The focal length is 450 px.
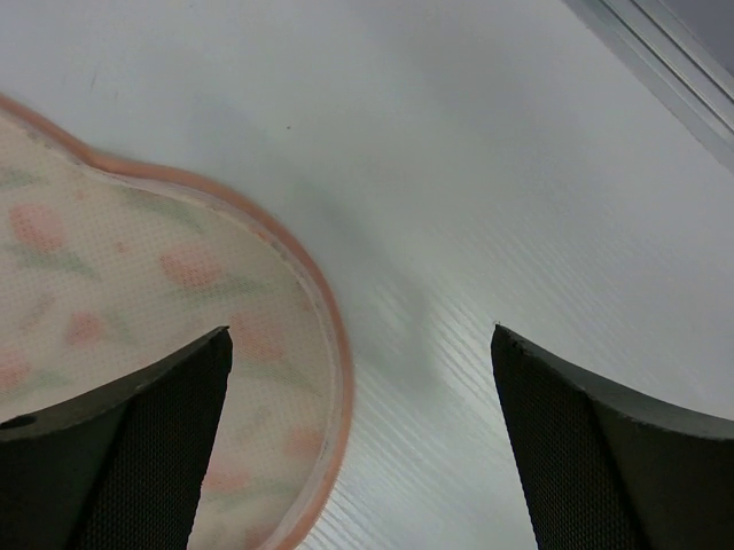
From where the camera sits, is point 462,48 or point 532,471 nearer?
point 532,471

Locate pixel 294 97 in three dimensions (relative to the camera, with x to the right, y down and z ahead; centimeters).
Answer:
(-3.4, -8.7, 21.8)

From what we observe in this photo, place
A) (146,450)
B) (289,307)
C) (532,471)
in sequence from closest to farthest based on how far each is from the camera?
(146,450) < (532,471) < (289,307)

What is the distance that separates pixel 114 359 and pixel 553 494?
19.6 centimetres

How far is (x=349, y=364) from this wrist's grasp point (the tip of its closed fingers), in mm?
68

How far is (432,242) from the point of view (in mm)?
218

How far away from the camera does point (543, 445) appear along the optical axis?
10.9 centimetres

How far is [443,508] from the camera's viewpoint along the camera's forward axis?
0.216 m

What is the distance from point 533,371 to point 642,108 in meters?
0.180

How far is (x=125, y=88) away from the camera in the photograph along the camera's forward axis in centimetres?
21.6

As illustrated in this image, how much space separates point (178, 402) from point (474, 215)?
0.159 m

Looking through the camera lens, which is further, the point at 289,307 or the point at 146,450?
the point at 289,307

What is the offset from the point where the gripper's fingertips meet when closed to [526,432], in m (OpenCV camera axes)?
(0.045, 0.021, -0.030)

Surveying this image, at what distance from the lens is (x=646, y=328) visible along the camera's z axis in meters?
0.220

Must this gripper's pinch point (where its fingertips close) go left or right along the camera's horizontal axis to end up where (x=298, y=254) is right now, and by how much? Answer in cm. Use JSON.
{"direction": "left", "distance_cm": 2.9}

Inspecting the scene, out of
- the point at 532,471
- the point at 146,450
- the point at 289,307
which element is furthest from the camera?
the point at 289,307

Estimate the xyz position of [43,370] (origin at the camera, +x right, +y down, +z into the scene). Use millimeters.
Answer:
(-154, 45, 212)

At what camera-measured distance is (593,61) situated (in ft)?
0.727

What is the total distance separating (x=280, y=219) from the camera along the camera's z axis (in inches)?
8.41

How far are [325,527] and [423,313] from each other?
114 millimetres

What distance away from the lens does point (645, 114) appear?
0.222 metres

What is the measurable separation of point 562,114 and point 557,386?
0.169m

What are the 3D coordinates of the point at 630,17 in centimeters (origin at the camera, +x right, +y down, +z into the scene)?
(13.3, -13.0, 22.3)

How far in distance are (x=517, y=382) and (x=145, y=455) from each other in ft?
0.313

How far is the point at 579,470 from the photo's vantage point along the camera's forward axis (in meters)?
0.090

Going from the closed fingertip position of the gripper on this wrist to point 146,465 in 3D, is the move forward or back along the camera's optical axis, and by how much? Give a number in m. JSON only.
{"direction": "back", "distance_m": 0.056}
